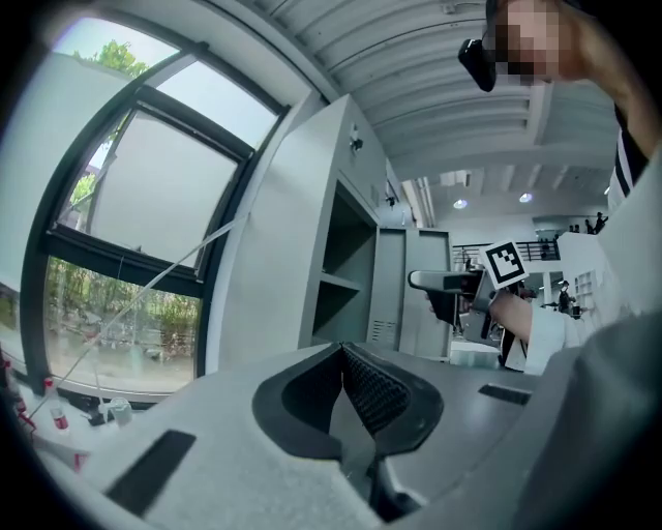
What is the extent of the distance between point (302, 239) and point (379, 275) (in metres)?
0.296

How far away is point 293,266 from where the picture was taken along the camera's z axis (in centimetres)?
29.1

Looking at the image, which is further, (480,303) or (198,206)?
(198,206)

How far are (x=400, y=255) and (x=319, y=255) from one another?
0.319 metres

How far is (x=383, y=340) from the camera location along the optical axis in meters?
0.438

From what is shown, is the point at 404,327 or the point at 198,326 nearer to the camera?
the point at 404,327

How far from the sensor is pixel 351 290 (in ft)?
1.773

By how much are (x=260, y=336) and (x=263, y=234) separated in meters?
0.275

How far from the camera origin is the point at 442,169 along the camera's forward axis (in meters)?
1.432

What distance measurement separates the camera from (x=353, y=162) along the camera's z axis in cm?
40.4

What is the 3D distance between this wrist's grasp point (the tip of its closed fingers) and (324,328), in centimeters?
49.2

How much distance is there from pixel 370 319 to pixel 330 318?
0.542ft

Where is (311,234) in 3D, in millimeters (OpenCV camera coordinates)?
(-44, -58, 283)

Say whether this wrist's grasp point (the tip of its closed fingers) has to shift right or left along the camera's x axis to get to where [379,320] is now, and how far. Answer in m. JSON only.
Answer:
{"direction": "right", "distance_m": 0.125}

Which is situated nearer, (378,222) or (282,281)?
(282,281)

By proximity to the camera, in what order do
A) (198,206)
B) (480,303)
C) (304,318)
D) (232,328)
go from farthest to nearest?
(198,206) → (232,328) → (304,318) → (480,303)

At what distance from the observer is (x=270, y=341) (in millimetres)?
277

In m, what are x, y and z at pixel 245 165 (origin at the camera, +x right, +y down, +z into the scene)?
(-0.552, -0.616, 0.782)

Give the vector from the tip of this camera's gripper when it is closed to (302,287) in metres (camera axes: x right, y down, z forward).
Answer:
(-0.065, -0.017, 0.151)

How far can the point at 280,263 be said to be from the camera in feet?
1.051

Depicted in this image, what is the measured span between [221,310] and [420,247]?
753 millimetres

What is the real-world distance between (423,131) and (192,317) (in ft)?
8.341

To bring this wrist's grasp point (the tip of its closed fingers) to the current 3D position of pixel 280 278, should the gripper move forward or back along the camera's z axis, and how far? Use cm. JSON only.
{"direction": "forward", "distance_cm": 19.5}

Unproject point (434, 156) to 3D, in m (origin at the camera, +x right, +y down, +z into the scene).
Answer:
(1.122, -1.238, 1.388)

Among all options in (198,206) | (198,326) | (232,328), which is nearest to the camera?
(232,328)

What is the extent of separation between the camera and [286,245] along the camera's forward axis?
12.85 inches

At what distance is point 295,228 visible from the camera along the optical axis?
0.324 m
